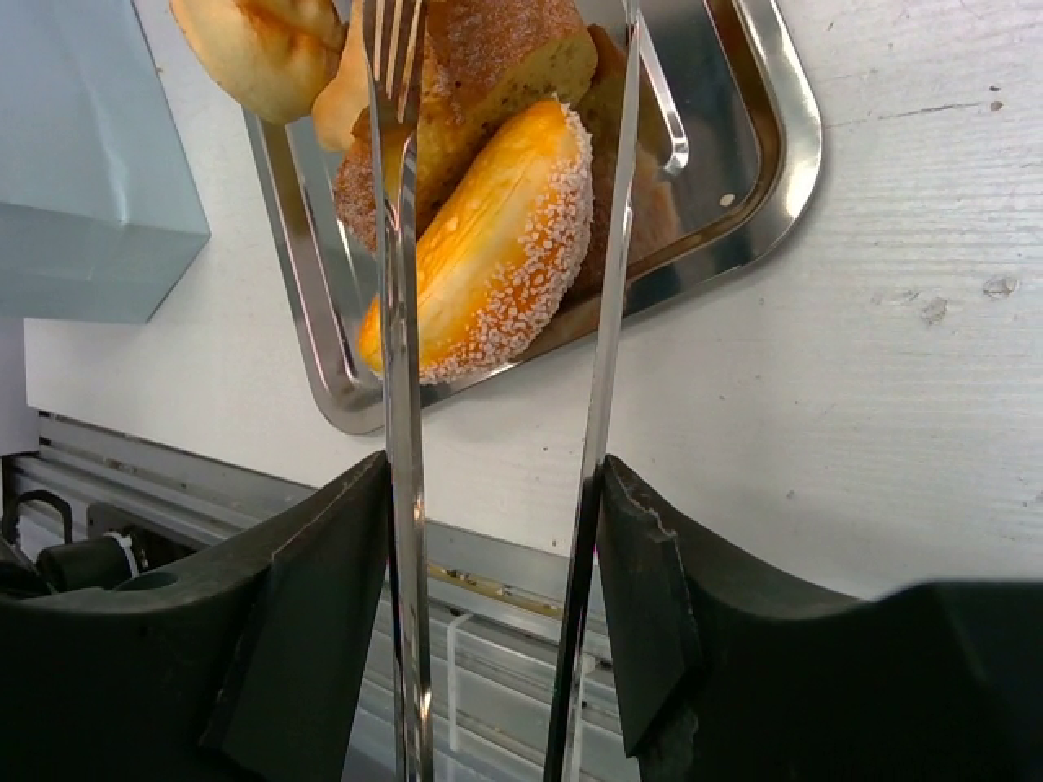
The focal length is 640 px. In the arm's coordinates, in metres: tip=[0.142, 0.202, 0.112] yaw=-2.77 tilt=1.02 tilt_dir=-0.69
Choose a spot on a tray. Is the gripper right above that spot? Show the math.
Tray: pixel (740, 121)
Going straight down, the gripper lands at: (677, 438)
Error right in the picture ≈ 0.022 m
Error up in the picture ≈ 0.105 m
Picture right, in the arm's axes = (cos(yaw), sin(yaw)) = (cos(-2.77), sin(-2.77)) = (-0.932, -0.363)
Picture up, in the arm's axes = (-sin(yaw), cos(yaw)) = (0.363, -0.932)
Move = error right · picture right + error up · picture up = 0.022 · (-0.932, -0.363) + 0.105 · (0.363, -0.932) = (0.018, -0.106) m
New position = tip + move = (0.142, 0.202) + (0.018, -0.106) = (0.160, 0.096) m
Length of the move = √(0.018² + (-0.106)²) = 0.108 m
Lined up (within 0.02 m)? 0.108 ≥ 0.02, so no
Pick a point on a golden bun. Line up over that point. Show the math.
Golden bun: pixel (501, 251)
Going straight down, the gripper lands at: (677, 438)
Error right in the picture ≈ -0.034 m
Error up in the picture ≈ 0.062 m
Picture right, in the arm's axes = (cos(yaw), sin(yaw)) = (cos(-2.77), sin(-2.77)) = (-0.932, -0.363)
Picture up, in the arm's axes = (-sin(yaw), cos(yaw)) = (0.363, -0.932)
Move = error right · picture right + error up · picture up = -0.034 · (-0.932, -0.363) + 0.062 · (0.363, -0.932) = (0.054, -0.045) m
New position = tip + move = (0.142, 0.202) + (0.054, -0.045) = (0.196, 0.157) m
Length of the move = √(0.054² + (-0.045)²) = 0.070 m
Already lined up (within 0.02 m)? 0.070 ≥ 0.02, so no
